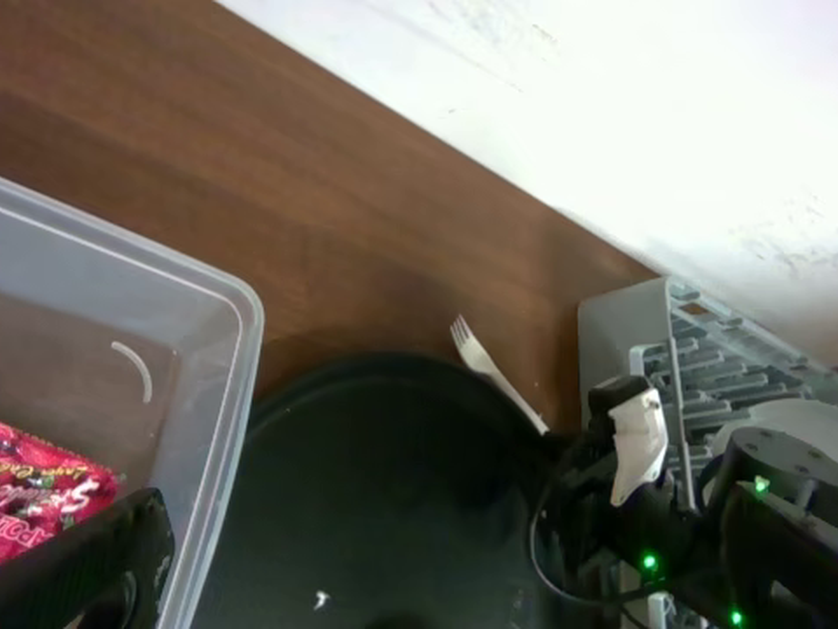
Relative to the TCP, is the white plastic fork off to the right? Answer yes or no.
yes

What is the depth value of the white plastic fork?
It's roughly 49.0 centimetres from the lens.

